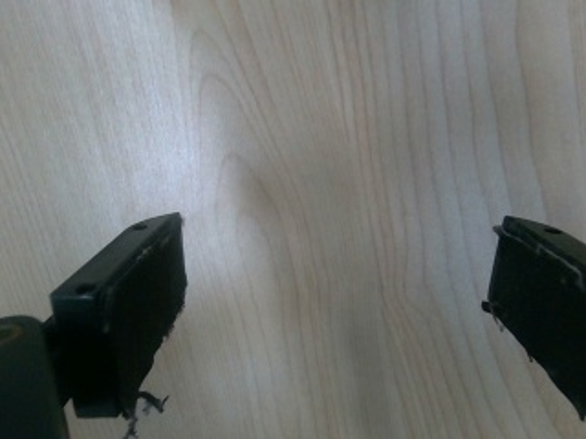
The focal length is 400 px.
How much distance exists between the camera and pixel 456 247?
15.4cm

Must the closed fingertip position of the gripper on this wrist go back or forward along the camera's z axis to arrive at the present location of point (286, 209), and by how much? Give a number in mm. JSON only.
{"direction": "forward", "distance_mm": 38}

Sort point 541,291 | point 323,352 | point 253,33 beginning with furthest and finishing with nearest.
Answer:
point 323,352
point 253,33
point 541,291

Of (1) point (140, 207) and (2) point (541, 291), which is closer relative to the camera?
(2) point (541, 291)

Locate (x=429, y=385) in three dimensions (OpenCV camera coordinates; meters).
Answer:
(0.057, 0.069, 0.165)

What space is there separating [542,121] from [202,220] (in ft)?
0.433

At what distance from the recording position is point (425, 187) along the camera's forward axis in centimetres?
14.9

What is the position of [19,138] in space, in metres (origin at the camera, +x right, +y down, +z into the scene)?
(-0.100, -0.030, 0.146)

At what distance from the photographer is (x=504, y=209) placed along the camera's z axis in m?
0.151

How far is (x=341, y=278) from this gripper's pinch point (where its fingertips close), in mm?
47

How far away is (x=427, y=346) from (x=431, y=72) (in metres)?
0.107

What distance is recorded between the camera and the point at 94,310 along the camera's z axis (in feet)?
0.205

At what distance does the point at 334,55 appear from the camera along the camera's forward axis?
5.52 inches

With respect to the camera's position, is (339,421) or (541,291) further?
(339,421)

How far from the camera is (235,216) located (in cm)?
15.1

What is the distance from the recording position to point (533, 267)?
8.3cm

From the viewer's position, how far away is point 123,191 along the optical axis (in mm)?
149

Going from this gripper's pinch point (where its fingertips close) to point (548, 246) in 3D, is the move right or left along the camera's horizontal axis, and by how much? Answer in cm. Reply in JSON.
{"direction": "right", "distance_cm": 4.1}

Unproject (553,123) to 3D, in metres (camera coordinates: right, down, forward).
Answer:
(0.097, -0.036, 0.145)

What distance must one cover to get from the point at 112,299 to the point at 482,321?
0.476 ft

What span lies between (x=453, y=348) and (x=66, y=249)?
6.23 inches

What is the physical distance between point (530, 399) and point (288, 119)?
154 millimetres

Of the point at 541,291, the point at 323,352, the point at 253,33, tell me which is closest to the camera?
the point at 541,291

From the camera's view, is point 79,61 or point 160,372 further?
point 160,372

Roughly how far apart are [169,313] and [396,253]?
0.311ft

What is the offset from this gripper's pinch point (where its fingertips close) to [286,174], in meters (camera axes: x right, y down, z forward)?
(-0.013, -0.023, 0.036)

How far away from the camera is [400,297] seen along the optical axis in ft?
0.517
